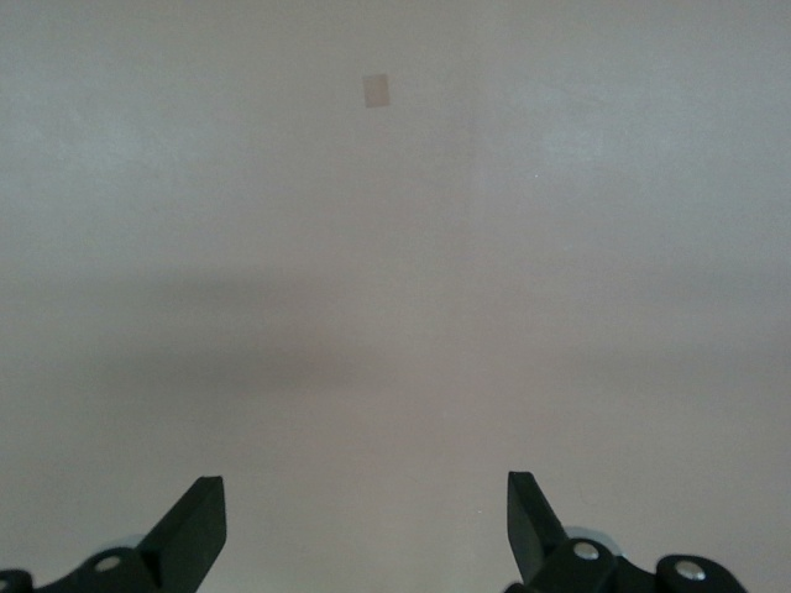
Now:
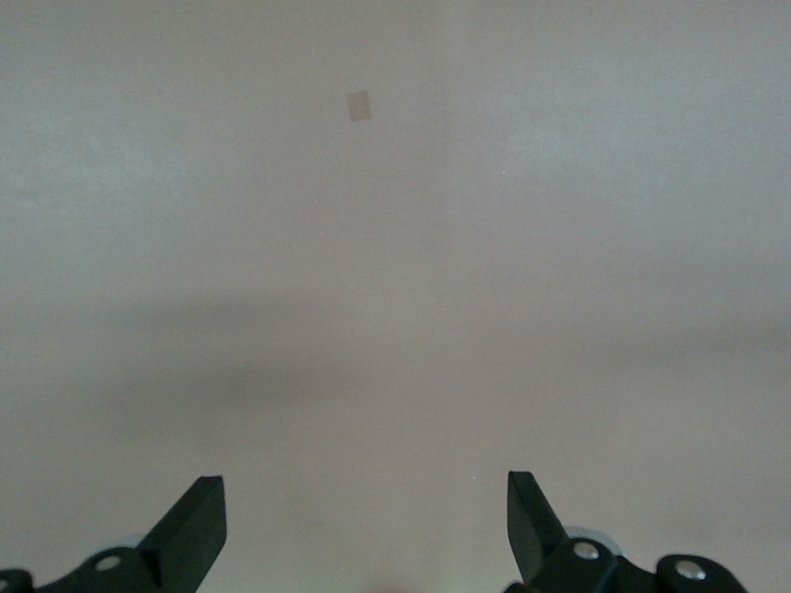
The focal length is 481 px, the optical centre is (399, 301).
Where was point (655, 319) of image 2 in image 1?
[694, 350]
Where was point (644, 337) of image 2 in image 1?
[680, 370]
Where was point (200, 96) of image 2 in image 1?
[197, 70]
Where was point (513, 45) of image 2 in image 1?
[557, 30]
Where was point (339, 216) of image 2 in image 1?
[346, 215]
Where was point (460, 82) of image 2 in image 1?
[493, 69]
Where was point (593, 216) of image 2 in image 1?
[634, 231]
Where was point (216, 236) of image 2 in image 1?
[208, 229]
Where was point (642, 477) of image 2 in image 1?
[665, 522]
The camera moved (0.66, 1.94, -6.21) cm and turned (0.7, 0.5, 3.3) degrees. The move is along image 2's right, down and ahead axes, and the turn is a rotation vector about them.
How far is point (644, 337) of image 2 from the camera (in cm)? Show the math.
In image 1: (680, 370)
Lens distortion: small
Without the rotation = (680, 370) rotated by (-0.7, -0.5, -3.3) degrees = (679, 360)
Shift in x = 679 − 644 = 35 px
Pixels from centre = 679 − 399 = 280 px
Depth = (focal length × move right − pixels from centre × move ahead) ÷ shift = (481 × 0.66 − 280 × (-6.21)) ÷ 35 = (317.46 − (-1738.8)) ÷ 35 = 2056.26 ÷ 35 = 58.8 cm
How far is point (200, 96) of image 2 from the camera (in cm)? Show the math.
In image 1: (197, 70)
Lens distortion: small
Without the rotation = (197, 70) rotated by (-0.7, -0.5, -3.3) degrees = (180, 88)
Shift in x = 180 − 200 = -20 px
Pixels from centre = 180 − 399 = -219 px
Depth = (focal length × move right − pixels from centre × move ahead) ÷ shift = (481 × 0.66 − (-219) × (-6.21)) ÷ (-20) = (317.46 − 1359.99) ÷ (-20) = -1042.53 ÷ (-20) = 52.1 cm
